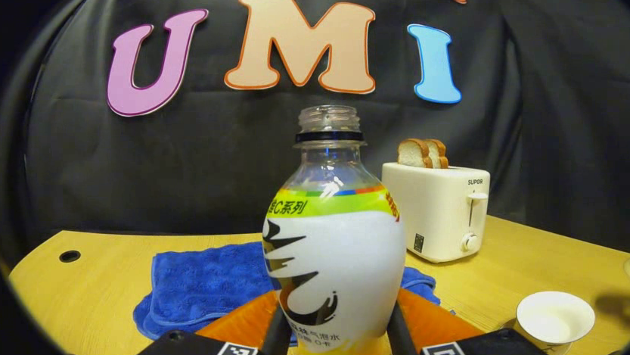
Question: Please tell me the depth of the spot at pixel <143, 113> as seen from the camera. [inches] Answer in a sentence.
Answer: The camera sees the spot at pixel <143, 113> at a depth of 19.1 inches.

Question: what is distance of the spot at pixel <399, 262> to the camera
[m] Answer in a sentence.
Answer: In camera coordinates, the spot at pixel <399, 262> has a depth of 0.092 meters.

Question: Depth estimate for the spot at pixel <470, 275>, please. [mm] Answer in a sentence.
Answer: The spot at pixel <470, 275> appears at a camera distance of 283 millimeters.

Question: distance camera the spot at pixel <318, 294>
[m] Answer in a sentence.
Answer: Seen from the camera, the spot at pixel <318, 294> lies at a depth of 0.084 meters.

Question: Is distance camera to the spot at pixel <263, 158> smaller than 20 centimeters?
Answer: No

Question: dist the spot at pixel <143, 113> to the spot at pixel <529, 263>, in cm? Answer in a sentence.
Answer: Between the spot at pixel <143, 113> and the spot at pixel <529, 263>, the distance is 90.9 centimeters.

